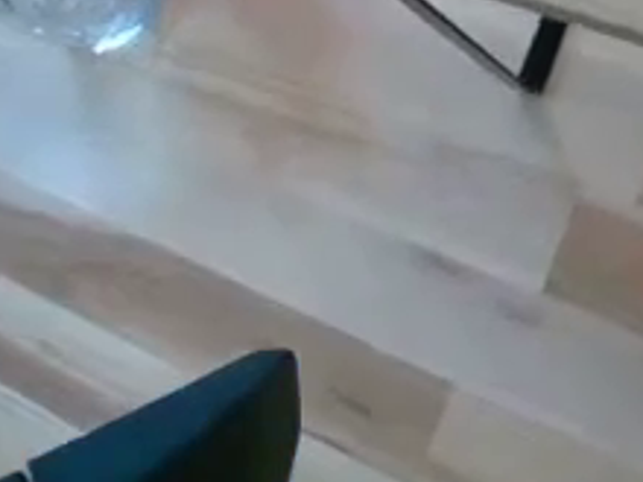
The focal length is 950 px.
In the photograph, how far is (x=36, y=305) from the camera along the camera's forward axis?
0.472m

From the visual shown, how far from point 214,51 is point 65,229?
0.352 ft

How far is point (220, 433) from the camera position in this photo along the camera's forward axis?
0.090 meters

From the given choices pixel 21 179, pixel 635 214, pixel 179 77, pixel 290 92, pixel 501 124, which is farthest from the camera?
pixel 21 179

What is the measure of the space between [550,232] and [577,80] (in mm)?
59

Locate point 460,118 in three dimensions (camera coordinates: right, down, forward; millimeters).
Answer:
(55, -48, 373)

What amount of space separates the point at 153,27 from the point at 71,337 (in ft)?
0.469

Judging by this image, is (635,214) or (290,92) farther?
(290,92)

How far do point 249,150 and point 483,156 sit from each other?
0.351 feet

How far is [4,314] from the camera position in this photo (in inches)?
18.93

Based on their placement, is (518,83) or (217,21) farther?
(217,21)

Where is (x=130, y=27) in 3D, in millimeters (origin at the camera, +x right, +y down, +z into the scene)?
(-82, -95, 451)

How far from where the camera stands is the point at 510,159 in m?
0.360

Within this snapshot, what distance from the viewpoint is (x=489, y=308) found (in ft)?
1.176

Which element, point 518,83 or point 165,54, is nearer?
point 518,83

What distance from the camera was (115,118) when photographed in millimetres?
460

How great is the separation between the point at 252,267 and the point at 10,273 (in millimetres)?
130

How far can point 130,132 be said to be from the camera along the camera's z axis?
45.5 cm

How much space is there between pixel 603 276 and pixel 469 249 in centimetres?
5.4

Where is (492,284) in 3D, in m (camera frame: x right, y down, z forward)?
(0.065, 0.017, 0.359)

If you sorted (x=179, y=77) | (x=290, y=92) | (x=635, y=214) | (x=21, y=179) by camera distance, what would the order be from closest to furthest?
(x=635, y=214) → (x=290, y=92) → (x=179, y=77) → (x=21, y=179)

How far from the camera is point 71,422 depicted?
454 mm

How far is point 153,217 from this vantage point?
44.3 centimetres
